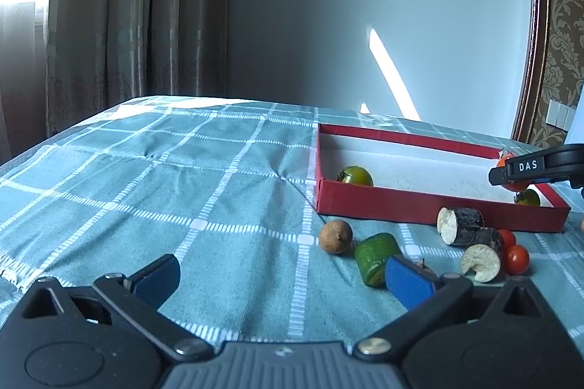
Width of the brown longan please. In m, please.
0.025 metres

Which sits further from the lens, the checked tablecloth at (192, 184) or the brown longan?
the checked tablecloth

